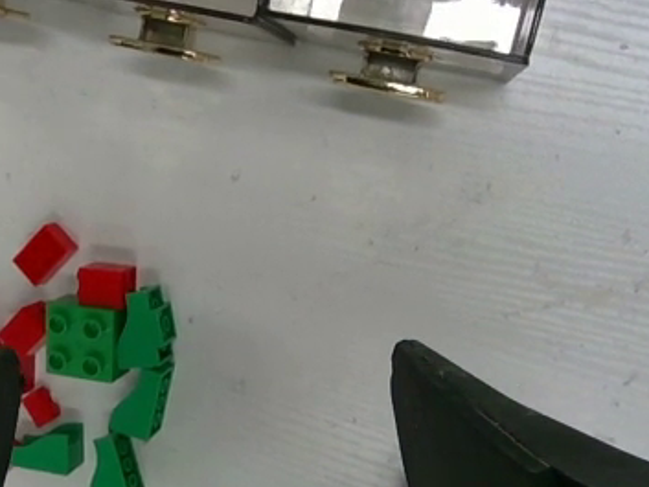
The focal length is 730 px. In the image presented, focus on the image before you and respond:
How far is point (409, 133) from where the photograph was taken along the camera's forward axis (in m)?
0.28

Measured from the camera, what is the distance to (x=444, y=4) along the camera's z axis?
0.27 meters

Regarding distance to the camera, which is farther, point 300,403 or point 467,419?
point 300,403

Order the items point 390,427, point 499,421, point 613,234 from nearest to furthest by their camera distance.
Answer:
point 499,421 < point 613,234 < point 390,427

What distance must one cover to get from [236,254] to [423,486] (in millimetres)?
182

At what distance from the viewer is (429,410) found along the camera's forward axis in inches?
4.82

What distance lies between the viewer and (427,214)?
0.924ft

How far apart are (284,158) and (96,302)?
0.319 feet

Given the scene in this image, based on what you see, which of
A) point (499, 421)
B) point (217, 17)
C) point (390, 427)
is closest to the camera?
point (499, 421)

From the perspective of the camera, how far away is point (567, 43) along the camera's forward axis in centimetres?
26.7

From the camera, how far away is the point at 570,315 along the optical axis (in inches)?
10.95

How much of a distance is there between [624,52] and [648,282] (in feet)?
0.26

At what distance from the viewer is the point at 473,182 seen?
10.92 inches

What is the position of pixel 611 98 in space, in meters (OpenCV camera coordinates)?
(0.098, -0.050, 0.266)

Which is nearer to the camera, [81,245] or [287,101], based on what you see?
[287,101]

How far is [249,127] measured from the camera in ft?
0.94

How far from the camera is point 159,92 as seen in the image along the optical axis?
0.29m

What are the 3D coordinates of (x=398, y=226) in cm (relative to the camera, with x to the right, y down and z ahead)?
(2.7, -0.6, 28.4)

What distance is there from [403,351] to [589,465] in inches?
2.35

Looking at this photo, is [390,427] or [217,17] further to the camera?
[390,427]

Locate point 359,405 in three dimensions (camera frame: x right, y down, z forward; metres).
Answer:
(0.013, 0.065, 0.296)

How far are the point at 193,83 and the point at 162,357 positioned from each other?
0.370 ft

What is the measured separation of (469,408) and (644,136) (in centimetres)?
19.3
